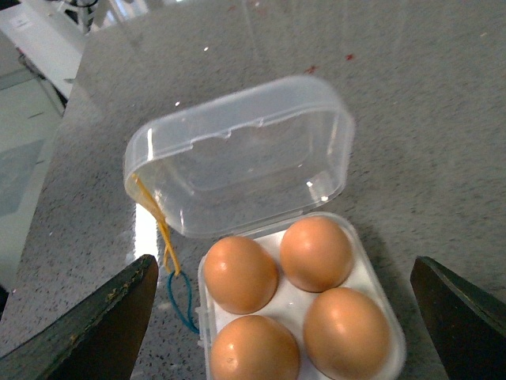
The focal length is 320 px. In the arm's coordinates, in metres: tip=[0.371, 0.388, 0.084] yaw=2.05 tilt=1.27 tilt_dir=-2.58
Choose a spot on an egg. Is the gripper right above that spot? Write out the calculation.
Egg: pixel (254, 347)
Going straight down, the gripper lands at: (302, 335)
Gap right in the image ≈ -0.020 m
Gap up in the image ≈ -0.009 m
Image right, in the arm's axes = (cos(yaw), sin(yaw)) = (cos(2.05), sin(2.05)) = (-0.461, 0.887)
Image up, in the arm's axes = (-sin(yaw), cos(yaw)) = (-0.887, -0.461)
Move = gap right * image right + gap up * image up = -0.020 * (-0.461, 0.887) + (-0.009) * (-0.887, -0.461) = (0.017, -0.014) m
New position = tip + move = (0.371, 0.388) + (0.017, -0.014) = (0.388, 0.374) m
Length of the move = sqrt(0.017^2 + (-0.014)^2) = 0.022 m
Lined up (within 0.02 m)? 0.022 >= 0.02, so no
